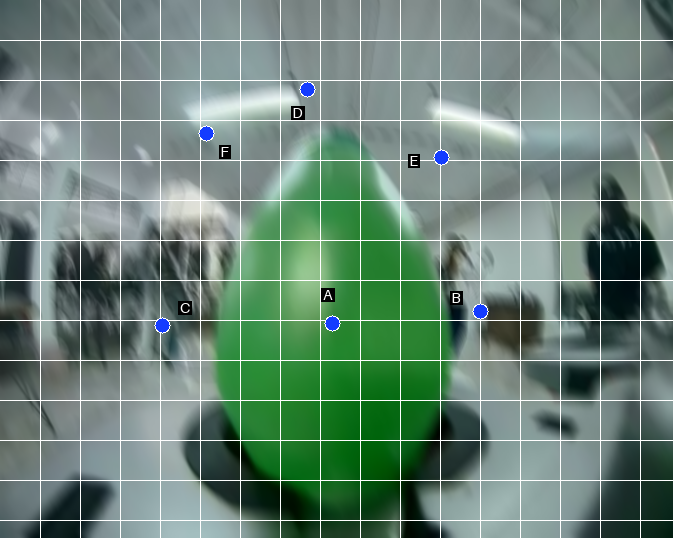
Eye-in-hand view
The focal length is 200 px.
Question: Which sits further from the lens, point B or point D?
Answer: Point B

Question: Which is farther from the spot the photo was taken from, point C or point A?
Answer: Point C

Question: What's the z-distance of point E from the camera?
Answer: Around 2.41 metres

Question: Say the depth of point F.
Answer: Around 2.11 metres

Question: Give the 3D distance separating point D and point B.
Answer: Around 4.56 metres

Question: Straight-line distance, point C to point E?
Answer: Around 4.23 metres

